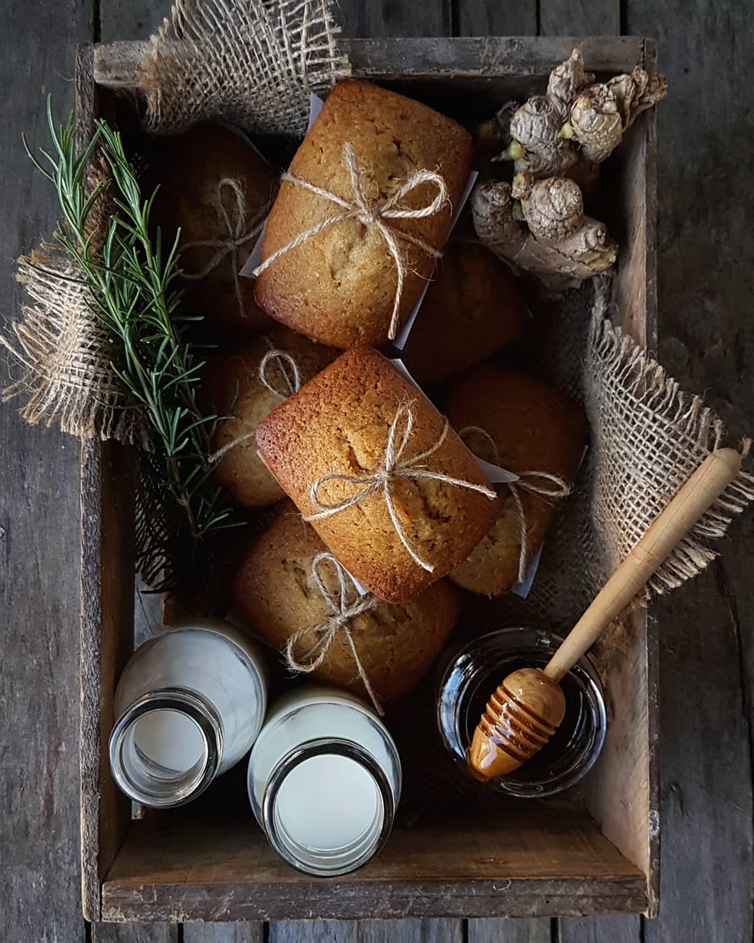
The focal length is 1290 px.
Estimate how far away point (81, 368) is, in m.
0.516
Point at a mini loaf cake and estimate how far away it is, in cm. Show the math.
Location: (355, 247)
Opposite edges: (308, 336), (408, 98)
Size in the image = √((408 - 308)² + (336 - 98)²) = 258 px
Real size ≈ 10.2 cm
Depth = focal length × real size / size in the image = 1290 × 10.2 / 258 = 51.0 cm
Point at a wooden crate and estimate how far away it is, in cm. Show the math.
Location: (433, 849)
Opposite edges: (341, 915), (466, 43)
Size in the image = √((466 - 341)² + (915 - 43)²) = 881 px
Real size ≈ 35.2 cm
Depth = focal length × real size / size in the image = 1290 × 35.2 / 881 = 51.5 cm
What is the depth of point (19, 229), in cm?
63.3
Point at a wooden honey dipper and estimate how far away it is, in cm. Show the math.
Location: (538, 686)
Opposite edges: (476, 775), (730, 449)
Size in the image = √((730 - 476)² + (775 - 449)²) = 413 px
Real size ≈ 16.4 cm
Depth = focal length × real size / size in the image = 1290 × 16.4 / 413 = 51.2 cm
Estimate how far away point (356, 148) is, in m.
0.504
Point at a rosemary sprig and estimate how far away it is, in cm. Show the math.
Location: (142, 344)
Opposite edges: (47, 102), (205, 573)
Size in the image = √((205 - 47)² + (573 - 102)²) = 497 px
Real size ≈ 20.2 cm
Depth = focal length × real size / size in the image = 1290 × 20.2 / 497 = 52.4 cm
